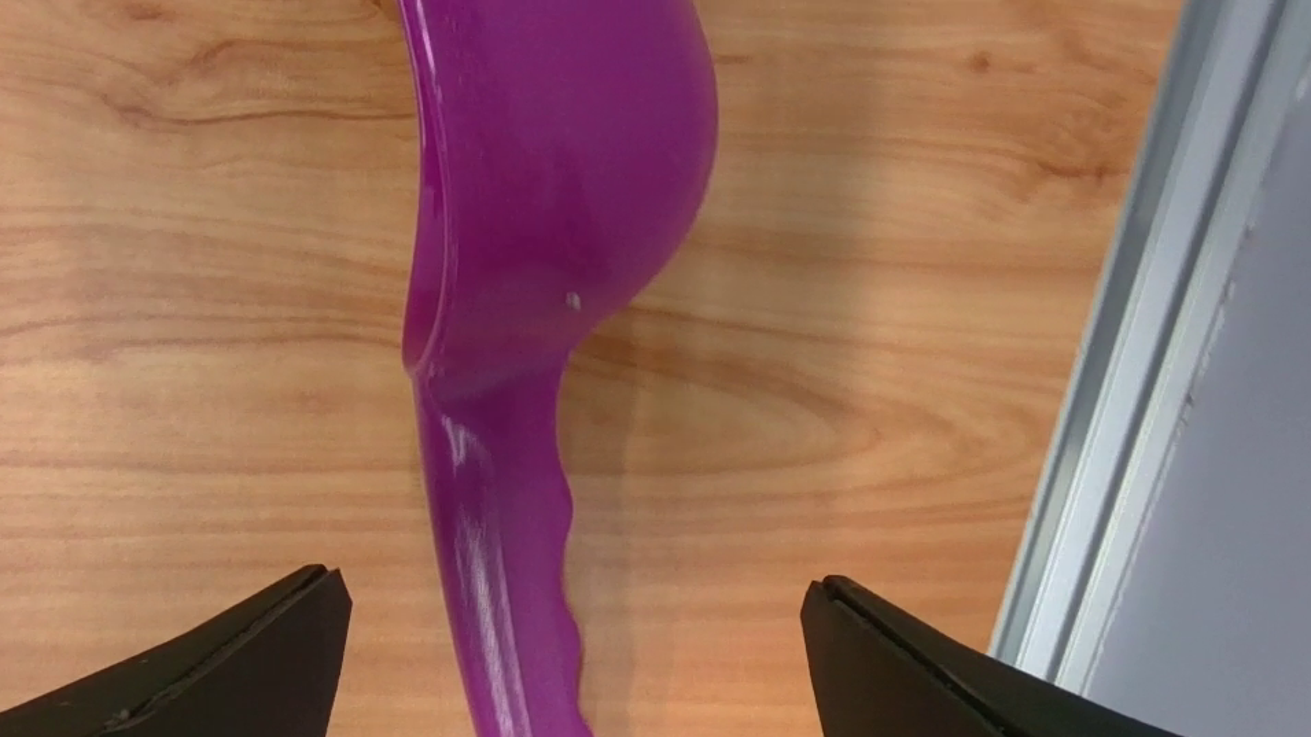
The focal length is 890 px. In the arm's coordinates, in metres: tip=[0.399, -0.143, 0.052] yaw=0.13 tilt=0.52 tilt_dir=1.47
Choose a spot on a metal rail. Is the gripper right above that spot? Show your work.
Metal rail: at (1133, 406)
Spot straight below the gripper: (557, 526)
Gap right in the image ≈ 0.142 m
Gap up in the image ≈ 0.009 m
Image right, in the arm's axes = (cos(yaw), sin(yaw)) = (cos(0.13), sin(0.13)) = (0.992, 0.130)
Image up, in the arm's axes = (-sin(yaw), cos(yaw)) = (-0.130, 0.992)
Move = gap right × image right + gap up × image up = 0.142 × (0.992, 0.130) + 0.009 × (-0.130, 0.992) = (0.140, 0.027) m
Goal = tip + move = (0.399, -0.143) + (0.140, 0.027) = (0.539, -0.116) m
Length of the move = √(0.140² + 0.027²) = 0.143 m
Lined up (within 0.02 m)? 0.143 ≥ 0.02, so no
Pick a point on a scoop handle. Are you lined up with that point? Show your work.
Scoop handle: at (509, 612)
Spot straight below the gripper: (557, 526)
Gap right in the image ≈ -0.010 m
Gap up in the image ≈ -0.016 m
Image right, in the arm's axes = (cos(yaw), sin(yaw)) = (cos(0.13), sin(0.13)) = (0.992, 0.130)
Image up, in the arm's axes = (-sin(yaw), cos(yaw)) = (-0.130, 0.992)
Move = gap right × image right + gap up × image up = -0.010 × (0.992, 0.130) + (-0.016) × (-0.130, 0.992) = (-0.008, -0.017) m
Goal = tip + move = (0.399, -0.143) + (-0.008, -0.017) = (0.391, -0.160) m
Length of the move = √((-0.008)² + (-0.017)²) = 0.019 m
Lined up (within 0.02 m)? 0.019 < 0.02, so yes
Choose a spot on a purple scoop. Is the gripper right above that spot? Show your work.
Purple scoop: at (534, 365)
Spot straight below the gripper: (557, 526)
Gap right in the image ≈ -0.004 m
Gap up in the image ≈ 0.033 m
Image right, in the arm's axes = (cos(yaw), sin(yaw)) = (cos(0.13), sin(0.13)) = (0.992, 0.130)
Image up, in the arm's axes = (-sin(yaw), cos(yaw)) = (-0.130, 0.992)
Move = gap right × image right + gap up × image up = -0.004 × (0.992, 0.130) + 0.033 × (-0.130, 0.992) = (-0.008, 0.032) m
Goal = tip + move = (0.399, -0.143) + (-0.008, 0.032) = (0.391, -0.111) m
Length of the move = √((-0.008)² + 0.032²) = 0.033 m
Lined up (within 0.02 m)? 0.033 ≥ 0.02, so no
